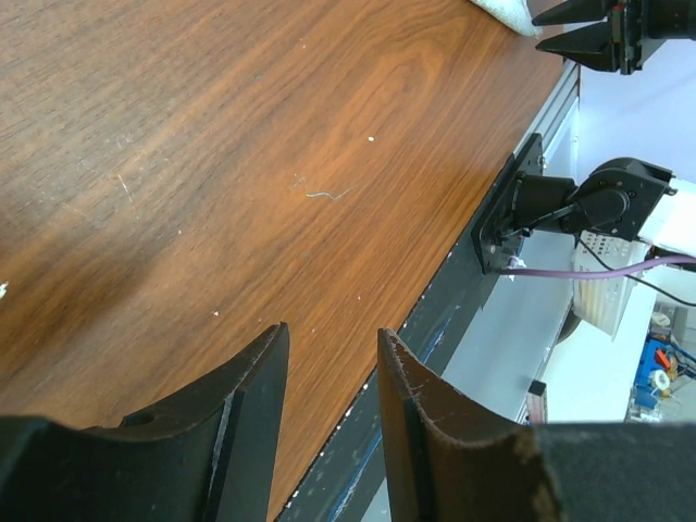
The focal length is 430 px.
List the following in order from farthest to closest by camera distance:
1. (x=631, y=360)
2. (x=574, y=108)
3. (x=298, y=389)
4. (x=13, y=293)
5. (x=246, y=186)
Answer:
(x=631, y=360), (x=574, y=108), (x=298, y=389), (x=246, y=186), (x=13, y=293)

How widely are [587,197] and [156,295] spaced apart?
41.3 cm

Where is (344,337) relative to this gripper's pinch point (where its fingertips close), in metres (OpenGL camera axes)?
(0.000, -0.028, -0.158)

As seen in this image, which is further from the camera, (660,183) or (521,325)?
(521,325)

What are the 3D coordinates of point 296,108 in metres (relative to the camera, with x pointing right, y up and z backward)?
(-0.031, 0.084, -0.226)

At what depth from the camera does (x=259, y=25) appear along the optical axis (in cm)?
19.7

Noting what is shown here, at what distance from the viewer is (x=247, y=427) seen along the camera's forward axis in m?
0.086

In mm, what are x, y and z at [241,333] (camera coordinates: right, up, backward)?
(-61, -37, -229)

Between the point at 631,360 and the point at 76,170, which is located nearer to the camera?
the point at 76,170

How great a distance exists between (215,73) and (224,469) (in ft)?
0.555

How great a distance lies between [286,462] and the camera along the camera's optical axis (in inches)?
11.16

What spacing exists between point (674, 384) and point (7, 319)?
120.36 inches

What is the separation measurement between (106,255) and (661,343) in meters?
3.069

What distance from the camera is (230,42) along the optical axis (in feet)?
0.614

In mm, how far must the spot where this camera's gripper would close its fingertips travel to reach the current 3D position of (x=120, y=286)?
92

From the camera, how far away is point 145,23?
6.23 inches

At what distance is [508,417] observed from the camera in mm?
740

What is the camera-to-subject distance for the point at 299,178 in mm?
238

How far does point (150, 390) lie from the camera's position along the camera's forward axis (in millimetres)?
192

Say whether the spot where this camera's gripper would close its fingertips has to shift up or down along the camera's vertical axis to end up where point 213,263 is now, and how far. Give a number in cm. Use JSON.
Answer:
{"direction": "up", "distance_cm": 2.5}

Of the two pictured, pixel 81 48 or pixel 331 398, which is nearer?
pixel 81 48

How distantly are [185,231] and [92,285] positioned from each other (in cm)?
4.4

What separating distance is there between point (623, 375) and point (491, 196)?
238.7 centimetres

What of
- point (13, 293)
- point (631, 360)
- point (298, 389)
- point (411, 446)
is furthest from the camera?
point (631, 360)

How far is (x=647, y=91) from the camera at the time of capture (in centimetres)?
61.5

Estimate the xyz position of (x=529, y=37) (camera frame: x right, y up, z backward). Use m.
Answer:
(0.195, 0.254, -0.470)

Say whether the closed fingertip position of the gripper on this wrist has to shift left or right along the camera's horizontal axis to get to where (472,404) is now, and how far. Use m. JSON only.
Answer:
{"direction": "right", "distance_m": 0.031}
